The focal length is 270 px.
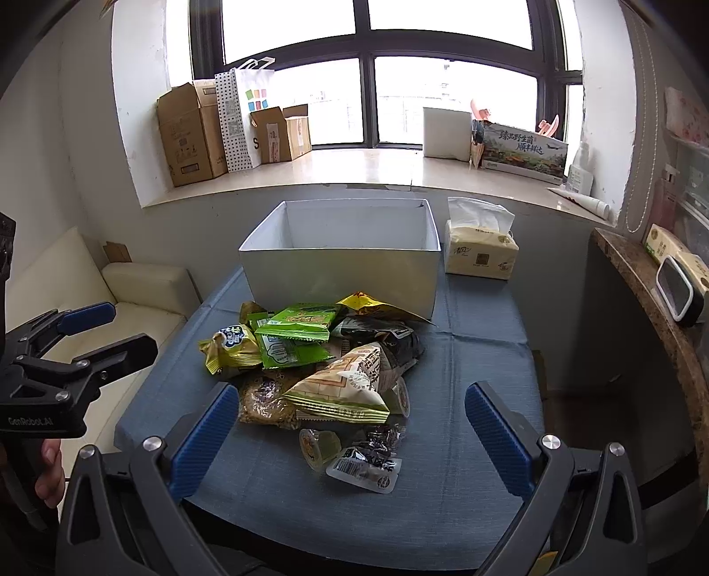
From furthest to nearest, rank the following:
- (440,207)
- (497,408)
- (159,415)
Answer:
(440,207), (159,415), (497,408)

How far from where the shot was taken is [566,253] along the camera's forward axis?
50.3 cm

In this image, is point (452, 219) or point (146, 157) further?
point (146, 157)

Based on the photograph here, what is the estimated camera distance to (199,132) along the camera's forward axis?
2.251ft

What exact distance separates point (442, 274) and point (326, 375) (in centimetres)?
36.5

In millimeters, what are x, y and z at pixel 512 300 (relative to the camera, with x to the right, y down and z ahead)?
(292, -11, 427)

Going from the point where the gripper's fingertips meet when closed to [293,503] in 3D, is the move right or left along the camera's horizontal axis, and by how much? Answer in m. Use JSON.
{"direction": "left", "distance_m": 0.058}

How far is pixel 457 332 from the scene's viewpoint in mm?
382

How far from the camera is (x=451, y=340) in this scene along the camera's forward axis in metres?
0.372

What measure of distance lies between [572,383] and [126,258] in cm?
197.8

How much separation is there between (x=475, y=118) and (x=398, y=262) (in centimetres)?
79.1

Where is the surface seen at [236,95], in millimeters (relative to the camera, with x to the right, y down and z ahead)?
(-376, -709, 647)

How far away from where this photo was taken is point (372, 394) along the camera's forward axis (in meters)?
0.187

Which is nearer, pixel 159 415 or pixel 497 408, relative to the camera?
pixel 497 408

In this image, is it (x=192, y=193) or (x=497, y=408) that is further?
(x=192, y=193)

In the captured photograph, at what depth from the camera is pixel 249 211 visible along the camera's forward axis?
2.159ft

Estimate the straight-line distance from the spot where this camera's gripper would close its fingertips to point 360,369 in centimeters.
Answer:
7.9

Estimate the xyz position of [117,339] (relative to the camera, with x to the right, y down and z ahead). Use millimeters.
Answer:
(-902, 125, 767)

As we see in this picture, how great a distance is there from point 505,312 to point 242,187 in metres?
0.679

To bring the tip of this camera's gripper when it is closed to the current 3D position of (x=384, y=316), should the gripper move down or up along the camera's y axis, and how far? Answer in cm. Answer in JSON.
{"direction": "up", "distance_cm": 2.5}

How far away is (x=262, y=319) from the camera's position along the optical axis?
0.367m

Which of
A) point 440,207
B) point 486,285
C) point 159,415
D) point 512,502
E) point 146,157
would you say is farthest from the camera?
point 146,157

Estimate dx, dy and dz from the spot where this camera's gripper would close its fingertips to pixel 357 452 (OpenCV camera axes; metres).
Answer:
(0.007, 0.111, 0.121)

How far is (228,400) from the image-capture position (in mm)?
99

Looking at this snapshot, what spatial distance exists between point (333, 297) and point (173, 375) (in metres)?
0.282

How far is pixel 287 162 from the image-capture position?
2.749 ft

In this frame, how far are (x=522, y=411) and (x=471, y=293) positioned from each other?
23.3cm
